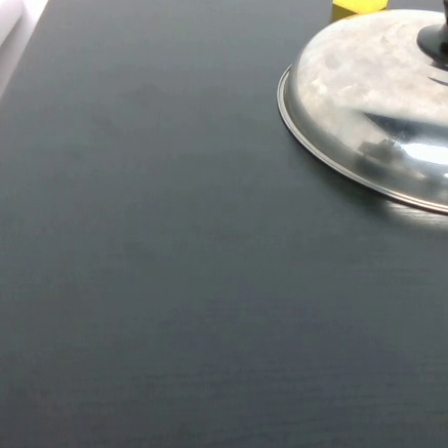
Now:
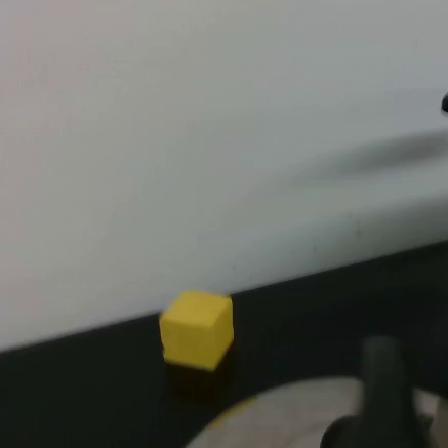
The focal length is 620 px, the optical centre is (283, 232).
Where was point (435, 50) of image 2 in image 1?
out of view
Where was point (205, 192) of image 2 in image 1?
out of view
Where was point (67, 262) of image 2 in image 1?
out of view
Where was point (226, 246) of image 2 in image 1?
out of view
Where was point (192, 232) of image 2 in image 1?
out of view
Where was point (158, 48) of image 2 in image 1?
out of view
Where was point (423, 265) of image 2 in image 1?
out of view
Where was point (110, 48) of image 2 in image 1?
out of view
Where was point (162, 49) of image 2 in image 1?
out of view
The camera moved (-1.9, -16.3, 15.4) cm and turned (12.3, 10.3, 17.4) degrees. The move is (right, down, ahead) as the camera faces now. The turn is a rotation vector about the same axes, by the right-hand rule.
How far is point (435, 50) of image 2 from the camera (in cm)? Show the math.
Same point in image 1: out of view, so can't triangulate
Depth ≈ 48.5 cm
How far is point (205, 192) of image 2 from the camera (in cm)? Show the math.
Same point in image 1: out of view, so can't triangulate
Depth ≈ 46.2 cm
